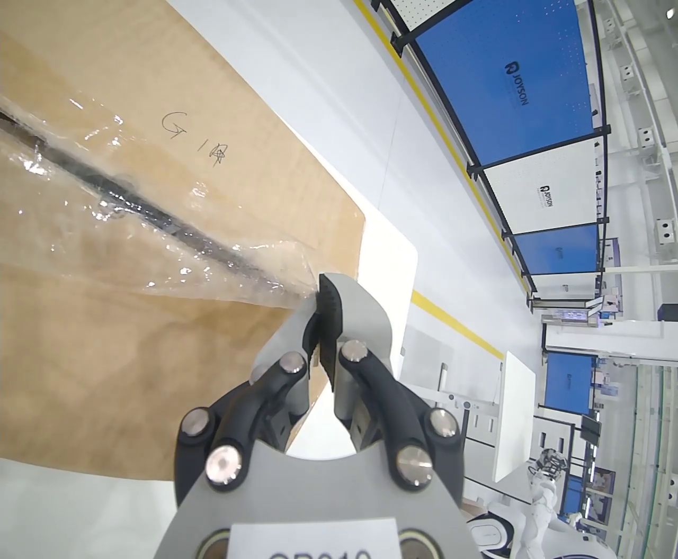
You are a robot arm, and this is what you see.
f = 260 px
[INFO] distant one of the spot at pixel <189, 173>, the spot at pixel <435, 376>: spot at pixel <435, 376>
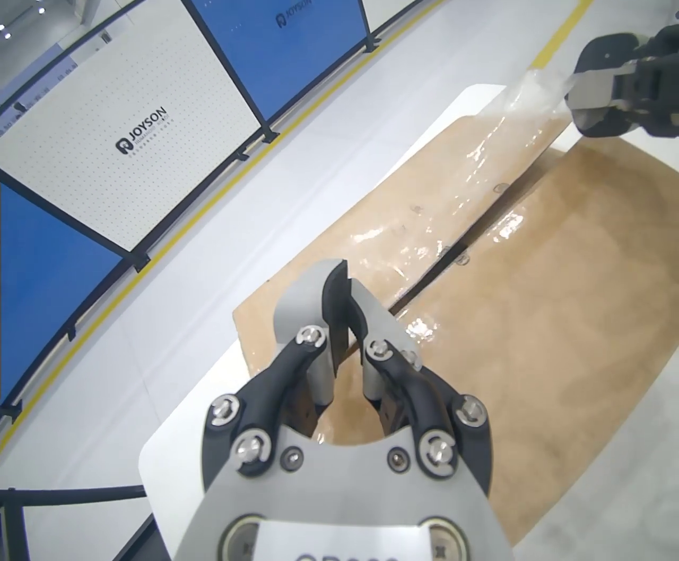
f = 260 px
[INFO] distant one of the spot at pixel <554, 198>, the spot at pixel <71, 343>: spot at pixel <71, 343>
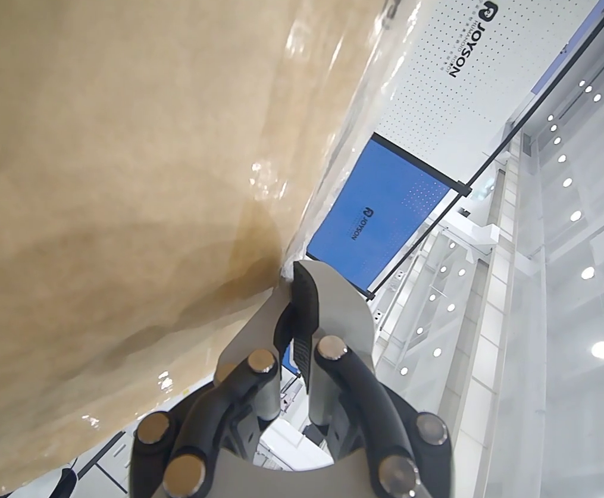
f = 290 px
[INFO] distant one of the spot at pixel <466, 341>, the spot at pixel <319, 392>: spot at pixel <466, 341>
